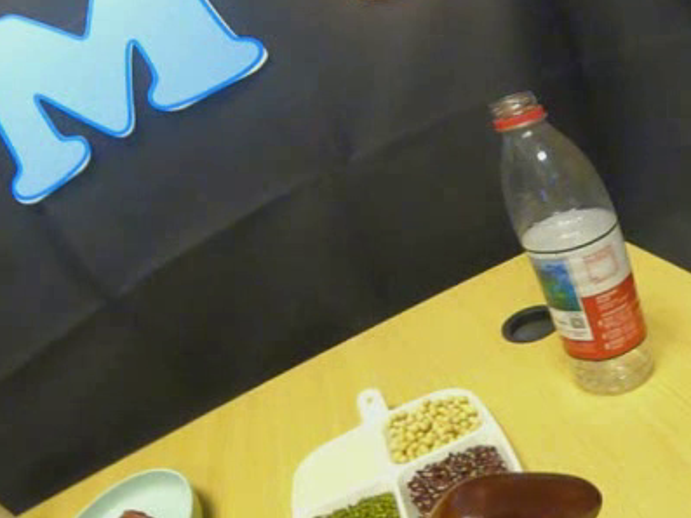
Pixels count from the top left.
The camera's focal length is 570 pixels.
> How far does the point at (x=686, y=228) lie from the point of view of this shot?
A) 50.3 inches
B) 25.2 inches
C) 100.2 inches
B
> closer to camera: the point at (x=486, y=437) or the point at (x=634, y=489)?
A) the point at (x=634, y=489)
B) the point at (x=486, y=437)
A
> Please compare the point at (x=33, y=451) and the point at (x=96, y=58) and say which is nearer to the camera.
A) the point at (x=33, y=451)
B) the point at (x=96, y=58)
B
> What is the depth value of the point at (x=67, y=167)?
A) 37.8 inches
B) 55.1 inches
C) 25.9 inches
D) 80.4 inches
C
